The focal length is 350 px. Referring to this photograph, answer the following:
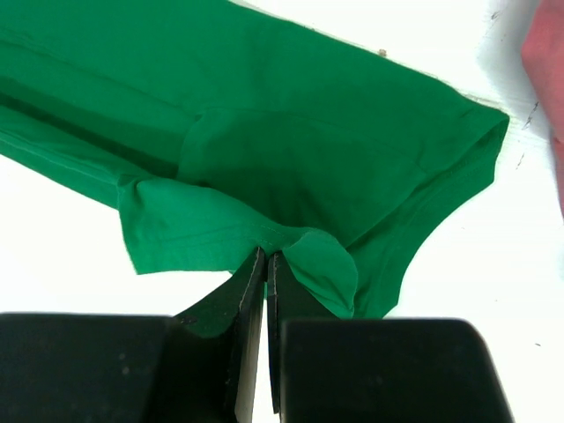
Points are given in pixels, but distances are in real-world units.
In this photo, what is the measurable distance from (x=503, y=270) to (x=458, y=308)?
4.9 centimetres

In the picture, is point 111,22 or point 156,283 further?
point 156,283

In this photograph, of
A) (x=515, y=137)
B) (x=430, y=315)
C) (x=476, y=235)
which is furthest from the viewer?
(x=430, y=315)

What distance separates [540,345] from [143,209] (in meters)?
0.345

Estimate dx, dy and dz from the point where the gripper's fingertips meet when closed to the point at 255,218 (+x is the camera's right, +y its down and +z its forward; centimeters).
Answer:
(-1.1, -1.6, 7.4)

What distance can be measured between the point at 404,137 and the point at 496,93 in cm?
6.7

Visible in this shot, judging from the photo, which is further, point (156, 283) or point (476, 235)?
point (156, 283)

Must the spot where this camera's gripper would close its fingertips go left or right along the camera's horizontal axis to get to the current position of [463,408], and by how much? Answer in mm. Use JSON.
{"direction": "right", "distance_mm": 22}

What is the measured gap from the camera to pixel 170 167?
0.327m

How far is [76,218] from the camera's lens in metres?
0.387

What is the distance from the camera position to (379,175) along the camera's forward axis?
26.9 centimetres

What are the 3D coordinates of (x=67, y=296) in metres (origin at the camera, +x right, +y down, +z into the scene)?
(-0.273, 0.101, 0.434)

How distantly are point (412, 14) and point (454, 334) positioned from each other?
26.5 centimetres

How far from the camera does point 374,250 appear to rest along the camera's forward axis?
0.291 metres

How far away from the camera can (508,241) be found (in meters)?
0.266

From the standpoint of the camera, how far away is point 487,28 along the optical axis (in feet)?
0.749

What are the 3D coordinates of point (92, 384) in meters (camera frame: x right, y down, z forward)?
(-0.017, 0.015, 0.030)

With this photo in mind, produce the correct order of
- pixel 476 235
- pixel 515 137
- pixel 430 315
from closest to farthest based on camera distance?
pixel 515 137, pixel 476 235, pixel 430 315

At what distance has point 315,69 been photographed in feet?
0.848

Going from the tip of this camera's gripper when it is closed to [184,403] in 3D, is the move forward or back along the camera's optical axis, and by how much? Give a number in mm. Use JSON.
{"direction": "back", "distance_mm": 113}

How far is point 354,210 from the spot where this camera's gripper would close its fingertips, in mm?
150

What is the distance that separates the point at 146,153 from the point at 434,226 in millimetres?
267

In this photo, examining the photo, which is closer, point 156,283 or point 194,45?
point 194,45

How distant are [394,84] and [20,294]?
52.2 centimetres

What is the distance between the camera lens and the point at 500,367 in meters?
0.299

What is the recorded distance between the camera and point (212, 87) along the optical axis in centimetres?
28.7

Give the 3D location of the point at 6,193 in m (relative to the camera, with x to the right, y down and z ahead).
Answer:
(-0.329, -0.028, 0.406)
